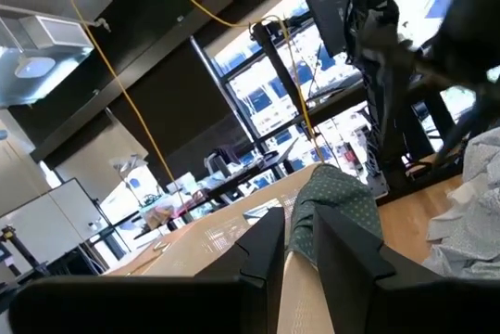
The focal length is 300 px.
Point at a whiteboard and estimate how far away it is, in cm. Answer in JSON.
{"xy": [49, 236], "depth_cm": 335.2}
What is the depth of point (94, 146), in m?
3.581
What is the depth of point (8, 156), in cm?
349.1
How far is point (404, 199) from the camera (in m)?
0.722
